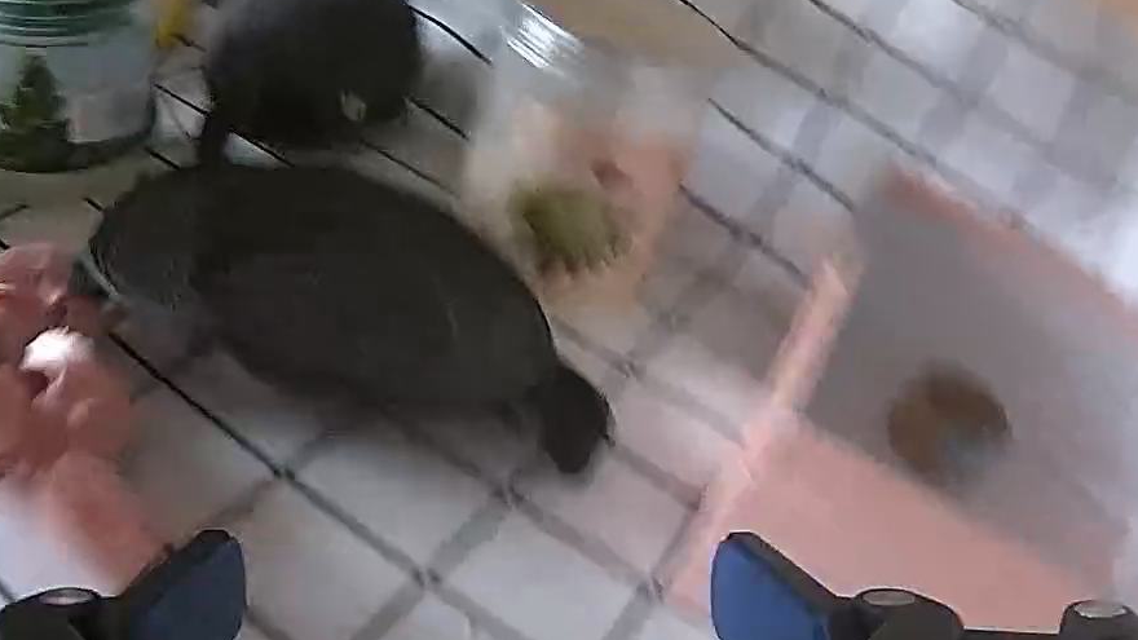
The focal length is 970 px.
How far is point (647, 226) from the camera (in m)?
0.311
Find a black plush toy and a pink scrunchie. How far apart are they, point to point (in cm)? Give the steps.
Black plush toy: pixel (313, 56), depth: about 33.7 cm
Pink scrunchie: pixel (47, 418), depth: about 21.3 cm
Offset in the image plane: about 12.5 cm
Depth offset = 33.7 - 21.3 = 12.4 cm
Total distance = sqrt(offset in the image plane^2 + depth offset^2) = sqrt(12.5^2 + 12.4^2) = 17.6 cm
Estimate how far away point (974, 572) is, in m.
0.193
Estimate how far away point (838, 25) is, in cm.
37.1
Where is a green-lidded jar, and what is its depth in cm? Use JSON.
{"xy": [47, 56], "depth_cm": 27.4}
